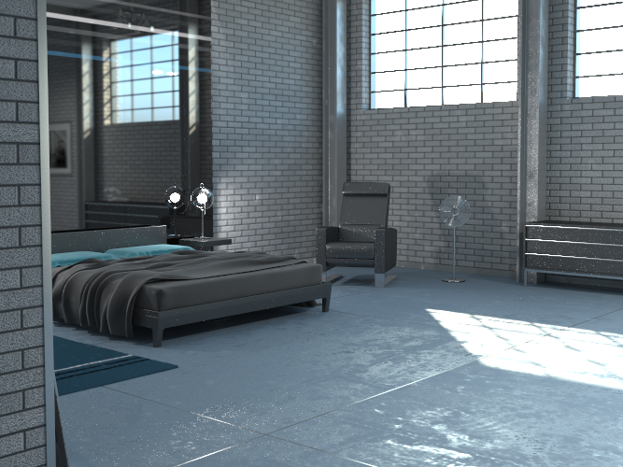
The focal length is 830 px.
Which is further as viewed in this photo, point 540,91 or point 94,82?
point 540,91

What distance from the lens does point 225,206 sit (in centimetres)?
971

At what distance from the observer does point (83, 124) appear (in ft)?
26.4

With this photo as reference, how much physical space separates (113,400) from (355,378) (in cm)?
143

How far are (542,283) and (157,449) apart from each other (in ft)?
20.2

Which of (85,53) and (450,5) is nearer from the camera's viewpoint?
(85,53)

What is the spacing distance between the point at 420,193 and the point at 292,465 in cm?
696

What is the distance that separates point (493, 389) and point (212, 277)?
2506mm

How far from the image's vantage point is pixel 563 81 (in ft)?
29.3

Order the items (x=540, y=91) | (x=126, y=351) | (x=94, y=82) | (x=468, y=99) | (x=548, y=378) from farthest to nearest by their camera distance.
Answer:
(x=468, y=99) → (x=540, y=91) → (x=94, y=82) → (x=126, y=351) → (x=548, y=378)

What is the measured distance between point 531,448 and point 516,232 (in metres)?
5.86

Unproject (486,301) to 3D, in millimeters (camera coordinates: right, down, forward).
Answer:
(1659, 642, 7872)

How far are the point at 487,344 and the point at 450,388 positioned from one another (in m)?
1.26

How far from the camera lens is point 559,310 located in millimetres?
7359

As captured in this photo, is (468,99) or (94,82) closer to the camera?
(94,82)

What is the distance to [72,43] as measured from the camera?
7.90 meters

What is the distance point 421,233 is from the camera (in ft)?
33.7

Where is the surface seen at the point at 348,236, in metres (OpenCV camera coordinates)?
(0.42, 0.04, 9.35)

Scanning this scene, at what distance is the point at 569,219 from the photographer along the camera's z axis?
900cm

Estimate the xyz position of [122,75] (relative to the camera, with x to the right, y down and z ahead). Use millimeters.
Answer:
(-1906, -1600, 8348)

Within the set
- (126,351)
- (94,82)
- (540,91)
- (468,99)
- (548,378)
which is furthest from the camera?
(468,99)

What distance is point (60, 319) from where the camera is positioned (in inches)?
275

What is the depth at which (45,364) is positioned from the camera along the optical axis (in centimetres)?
298
